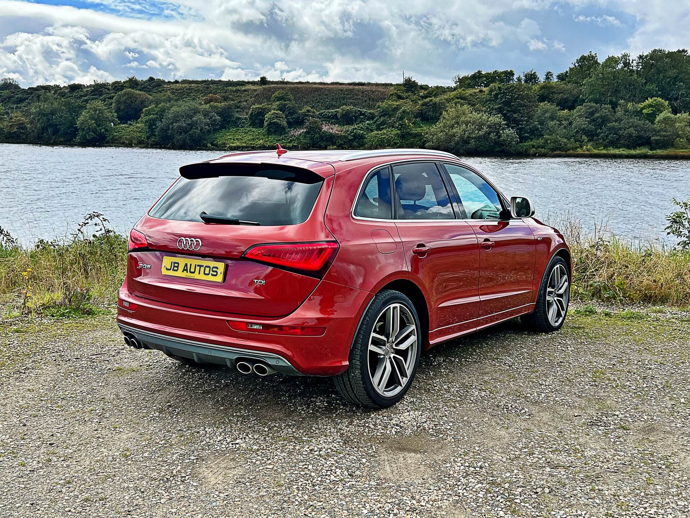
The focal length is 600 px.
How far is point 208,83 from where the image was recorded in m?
77.3

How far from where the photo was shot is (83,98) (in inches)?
2462

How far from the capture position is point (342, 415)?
4016 millimetres

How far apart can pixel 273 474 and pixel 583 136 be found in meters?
63.4

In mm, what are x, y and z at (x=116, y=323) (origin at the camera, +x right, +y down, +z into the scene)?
(-2548, 715, 6703)

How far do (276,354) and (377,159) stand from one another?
5.24 ft

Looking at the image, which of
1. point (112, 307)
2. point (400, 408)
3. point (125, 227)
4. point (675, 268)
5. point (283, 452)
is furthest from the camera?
point (125, 227)

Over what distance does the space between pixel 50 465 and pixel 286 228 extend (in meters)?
1.85

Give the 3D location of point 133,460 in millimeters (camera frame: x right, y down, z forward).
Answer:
(-1175, 1123, 3350)

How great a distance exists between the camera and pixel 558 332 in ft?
21.1

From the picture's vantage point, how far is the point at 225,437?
143 inches

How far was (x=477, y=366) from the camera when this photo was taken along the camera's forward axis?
511cm

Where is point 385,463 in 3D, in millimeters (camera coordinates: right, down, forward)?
(224, 1129, 3332)

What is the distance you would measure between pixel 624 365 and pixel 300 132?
47295 millimetres

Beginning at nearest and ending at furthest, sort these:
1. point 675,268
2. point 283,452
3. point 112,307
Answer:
point 283,452
point 112,307
point 675,268

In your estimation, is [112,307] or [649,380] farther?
[112,307]

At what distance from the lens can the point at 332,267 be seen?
3.54 metres

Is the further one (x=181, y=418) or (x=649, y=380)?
(x=649, y=380)

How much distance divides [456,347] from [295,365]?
101 inches

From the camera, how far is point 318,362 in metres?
3.57

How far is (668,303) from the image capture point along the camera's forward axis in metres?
8.59

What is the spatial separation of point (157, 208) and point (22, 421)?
1.64 m

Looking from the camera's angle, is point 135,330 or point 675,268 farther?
point 675,268
